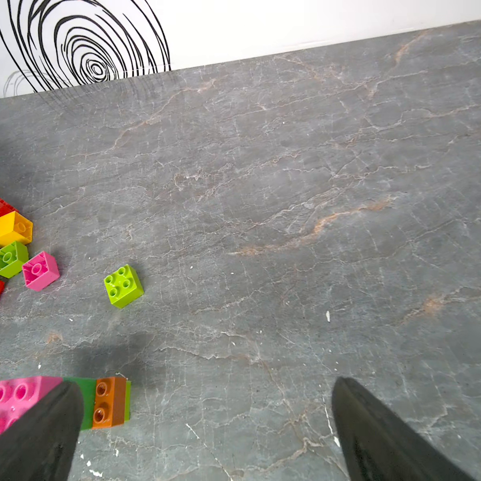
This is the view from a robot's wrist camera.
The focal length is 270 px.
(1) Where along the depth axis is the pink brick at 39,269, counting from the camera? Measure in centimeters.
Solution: The camera is 32.4 cm from the pink brick at 39,269.
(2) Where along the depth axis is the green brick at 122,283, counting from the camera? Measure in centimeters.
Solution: The camera is 28.8 cm from the green brick at 122,283.
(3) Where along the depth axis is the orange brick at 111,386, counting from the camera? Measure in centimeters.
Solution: The camera is 21.0 cm from the orange brick at 111,386.
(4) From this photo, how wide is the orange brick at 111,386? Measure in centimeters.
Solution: Roughly 2.3 cm.
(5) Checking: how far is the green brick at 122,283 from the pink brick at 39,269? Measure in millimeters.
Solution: I'd say 117 mm.
